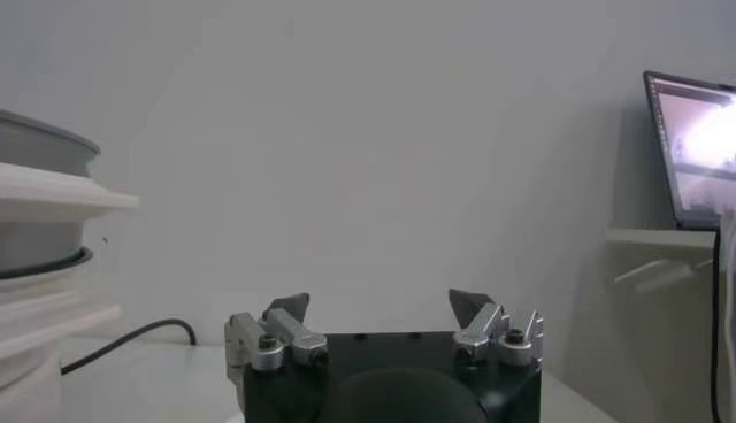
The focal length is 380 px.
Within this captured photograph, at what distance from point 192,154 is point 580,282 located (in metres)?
0.64

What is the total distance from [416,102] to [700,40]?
539 mm

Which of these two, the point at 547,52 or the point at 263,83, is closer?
the point at 263,83

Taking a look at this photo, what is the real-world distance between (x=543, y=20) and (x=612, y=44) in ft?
0.43

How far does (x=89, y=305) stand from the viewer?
0.622ft

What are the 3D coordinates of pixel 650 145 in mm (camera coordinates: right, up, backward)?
(489, 128, -656)

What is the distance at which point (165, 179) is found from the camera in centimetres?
52.6

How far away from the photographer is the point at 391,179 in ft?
1.89

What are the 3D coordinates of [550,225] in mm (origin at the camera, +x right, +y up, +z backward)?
(294, -12, -618)

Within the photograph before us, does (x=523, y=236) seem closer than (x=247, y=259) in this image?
No

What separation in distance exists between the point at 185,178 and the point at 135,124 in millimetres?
102

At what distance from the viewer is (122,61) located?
52.4 cm

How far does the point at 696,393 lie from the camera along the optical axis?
652 millimetres

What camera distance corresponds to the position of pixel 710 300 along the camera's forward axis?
26.08 inches

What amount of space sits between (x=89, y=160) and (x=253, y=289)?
333 millimetres

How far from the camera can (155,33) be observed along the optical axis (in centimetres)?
52.9

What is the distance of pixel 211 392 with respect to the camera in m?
0.39

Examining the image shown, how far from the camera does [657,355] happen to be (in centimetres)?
64.4

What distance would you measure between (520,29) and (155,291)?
68.5cm

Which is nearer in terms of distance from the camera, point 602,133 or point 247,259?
point 247,259

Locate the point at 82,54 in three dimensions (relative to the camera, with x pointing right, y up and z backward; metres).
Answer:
(-0.399, 0.226, -0.518)
